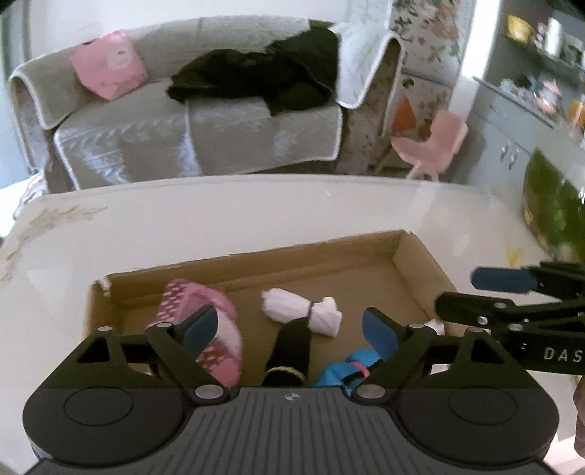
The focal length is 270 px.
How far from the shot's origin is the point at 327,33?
0.89 m

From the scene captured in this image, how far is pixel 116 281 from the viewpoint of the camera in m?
0.21

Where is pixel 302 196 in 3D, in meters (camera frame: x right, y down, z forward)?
(0.015, -0.077, 0.391)

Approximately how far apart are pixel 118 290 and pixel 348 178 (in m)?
0.38

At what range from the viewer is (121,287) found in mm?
220

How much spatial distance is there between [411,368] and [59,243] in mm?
419

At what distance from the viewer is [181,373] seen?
0.07 meters

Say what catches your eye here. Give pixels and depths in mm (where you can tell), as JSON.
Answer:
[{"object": "white counter", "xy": [219, 219], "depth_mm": 339}, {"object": "dark band", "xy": [310, 308]}, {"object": "shallow cardboard box", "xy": [417, 256], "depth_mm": 270}, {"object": "black rolled sock", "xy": [293, 344], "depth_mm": 200}]

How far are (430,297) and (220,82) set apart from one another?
985mm

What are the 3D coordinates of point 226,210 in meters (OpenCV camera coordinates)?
(-0.088, -0.051, 0.353)

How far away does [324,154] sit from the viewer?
41.67 inches

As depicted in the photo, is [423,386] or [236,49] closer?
[423,386]

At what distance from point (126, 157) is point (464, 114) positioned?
5.163ft

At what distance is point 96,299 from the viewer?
196 mm

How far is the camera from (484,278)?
173 millimetres

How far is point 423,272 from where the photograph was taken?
10.40 inches

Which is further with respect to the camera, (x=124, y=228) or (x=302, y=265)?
(x=124, y=228)

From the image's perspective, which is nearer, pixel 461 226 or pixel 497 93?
pixel 461 226
